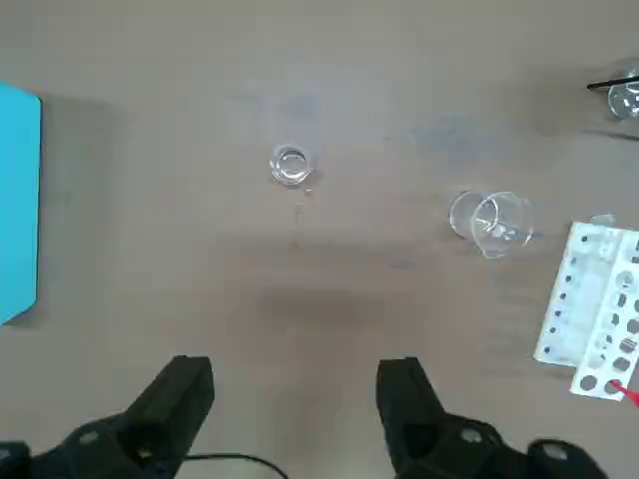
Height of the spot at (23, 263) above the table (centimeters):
2.9
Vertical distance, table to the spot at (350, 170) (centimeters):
0.0
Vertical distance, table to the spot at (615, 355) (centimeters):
9.8
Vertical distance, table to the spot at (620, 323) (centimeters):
9.8
